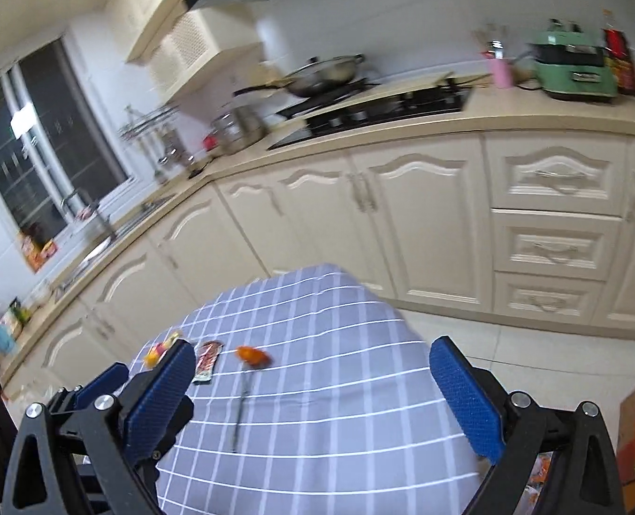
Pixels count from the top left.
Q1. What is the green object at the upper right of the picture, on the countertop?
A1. A green kitchen appliance

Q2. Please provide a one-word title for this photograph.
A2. Kitchen

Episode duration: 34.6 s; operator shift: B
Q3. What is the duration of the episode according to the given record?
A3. The episode duration is recorded as 34.6 s.

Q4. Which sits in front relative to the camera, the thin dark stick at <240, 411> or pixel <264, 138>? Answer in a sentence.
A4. I'd say the thin dark stick at <240, 411>.

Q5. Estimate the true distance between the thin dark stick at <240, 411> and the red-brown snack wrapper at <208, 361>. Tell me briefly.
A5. Estimated: 0.11 m.

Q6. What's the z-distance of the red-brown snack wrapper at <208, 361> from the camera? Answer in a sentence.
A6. I'd estimate 0.38 m.

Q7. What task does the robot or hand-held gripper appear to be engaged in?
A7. The gripper appears to be approaching small items on a checked cloth, possibly to pick them up.

